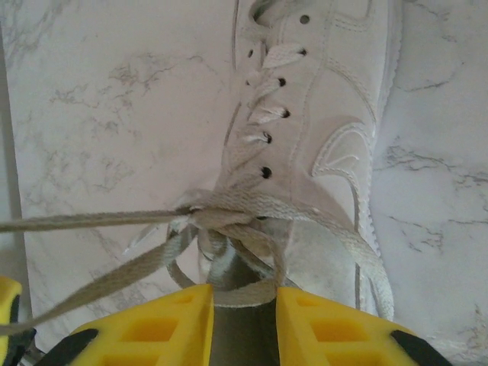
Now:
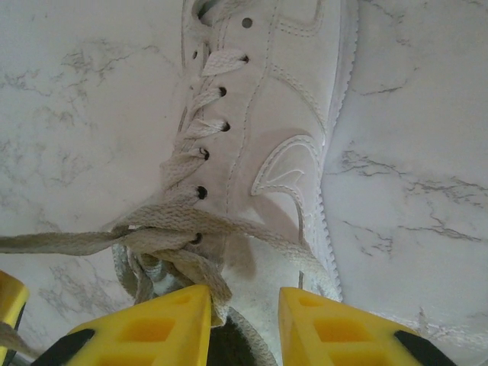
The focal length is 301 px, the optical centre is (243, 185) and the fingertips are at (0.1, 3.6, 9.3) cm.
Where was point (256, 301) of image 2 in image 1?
[319, 278]
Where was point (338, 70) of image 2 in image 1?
[386, 66]
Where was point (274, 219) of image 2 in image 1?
[333, 201]
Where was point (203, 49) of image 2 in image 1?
[260, 46]
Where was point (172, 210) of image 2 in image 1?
[239, 193]
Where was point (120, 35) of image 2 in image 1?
[166, 48]
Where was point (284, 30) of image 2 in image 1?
[338, 26]
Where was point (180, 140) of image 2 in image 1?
[242, 127]
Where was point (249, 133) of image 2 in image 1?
[308, 119]
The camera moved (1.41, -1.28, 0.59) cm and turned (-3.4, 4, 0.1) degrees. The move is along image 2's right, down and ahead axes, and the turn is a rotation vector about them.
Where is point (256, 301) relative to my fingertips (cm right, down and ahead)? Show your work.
Same point in image 1: (319, 278)
Lens distortion: small
Without the rotation = (319, 278) rotated by (3.4, -4, -0.1) degrees = (296, 257)
Disparity in y = 257 − 301 = -44 px
Pixels from centre = 257 − 185 = 72 px
Depth = (focal length × move down − pixels from centre × move ahead) ÷ disparity = (301 × (-1.28) − 72 × 0.59) ÷ (-44) = (-385.28 − 42.48) ÷ (-44) = -427.76 ÷ (-44) = 9.7 cm
Right of the camera = (x − centre x) × depth ÷ focal length = (256 − 243) × 9.7 ÷ 301 = 0.4 cm
Down from the camera = (y − centre y) × depth ÷ focal length = (301 − 185) × 9.7 ÷ 301 = 3.7 cm
Offset = (right, down, depth) − fingertips = (0.4, 3.7, 9.7) − (0.1, 3.6, 9.3) = (0.3, 0.1, 0.4) cm
Between the fingers? yes
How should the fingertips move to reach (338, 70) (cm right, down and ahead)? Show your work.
Same point in image 1: (386, 66)
Lens distortion: small
Without the rotation = (386, 66) rotated by (3.4, -4, -0.1) degrees = (364, 49)
Disparity in x = 364 − 338 = 26 px
Pixels from centre = 364 − 243 = 121 px
Depth = (focal length × move right − pixels from centre × move ahead) ÷ disparity = (301 × 1.41 − 121 × 0.59) ÷ 26 = (424.41 − 71.39) ÷ 26 = 353.02 ÷ 26 = 13.6 cm
Right of the camera = (x − centre x) × depth ÷ focal length = (338 − 243) × 13.6 ÷ 301 = 4.3 cm
Down from the camera = (y − centre y) × depth ÷ focal length = (70 − 185) × 13.6 ÷ 301 = -5.2 cm
Offset = (right, down, depth) − fingertips = (4.3, -5.2, 13.6) − (0.1, 3.6, 9.3) = (4.2, -8.8, 4.3) cm
Between the fingers? no
